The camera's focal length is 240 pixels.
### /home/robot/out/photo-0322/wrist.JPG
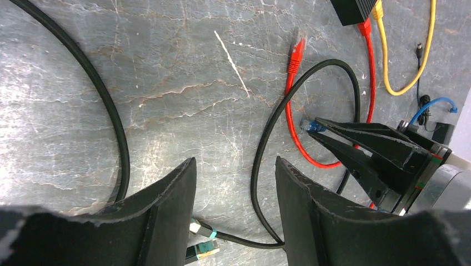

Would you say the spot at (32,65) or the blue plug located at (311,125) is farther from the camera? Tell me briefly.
My answer is the blue plug located at (311,125).
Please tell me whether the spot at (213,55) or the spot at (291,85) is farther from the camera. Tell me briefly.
The spot at (291,85) lies farther out.
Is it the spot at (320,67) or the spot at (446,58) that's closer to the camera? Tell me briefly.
The spot at (320,67), by the look of it.
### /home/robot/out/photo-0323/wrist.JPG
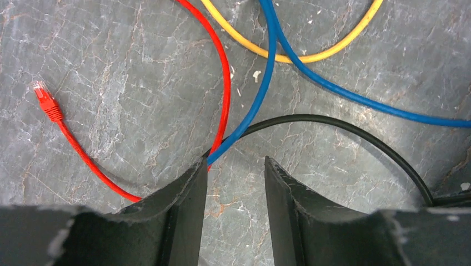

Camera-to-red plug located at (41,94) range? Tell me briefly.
That's 25.3 centimetres.
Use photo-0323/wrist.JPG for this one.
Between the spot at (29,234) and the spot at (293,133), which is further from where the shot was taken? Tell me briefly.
The spot at (293,133) lies farther out.
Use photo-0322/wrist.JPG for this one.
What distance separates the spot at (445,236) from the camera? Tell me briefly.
Close to 3.2 centimetres.
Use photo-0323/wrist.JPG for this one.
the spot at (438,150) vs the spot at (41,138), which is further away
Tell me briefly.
The spot at (41,138), by depth.
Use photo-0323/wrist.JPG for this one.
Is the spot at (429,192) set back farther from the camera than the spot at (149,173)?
no
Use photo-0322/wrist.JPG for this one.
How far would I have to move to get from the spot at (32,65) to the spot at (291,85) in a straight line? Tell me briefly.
Roughly 21.5 centimetres.
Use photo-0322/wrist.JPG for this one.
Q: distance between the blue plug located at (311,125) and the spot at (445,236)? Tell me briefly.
Around 27.0 centimetres, point to point.
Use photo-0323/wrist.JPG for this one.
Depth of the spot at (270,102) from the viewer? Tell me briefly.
It's 22.2 centimetres away.
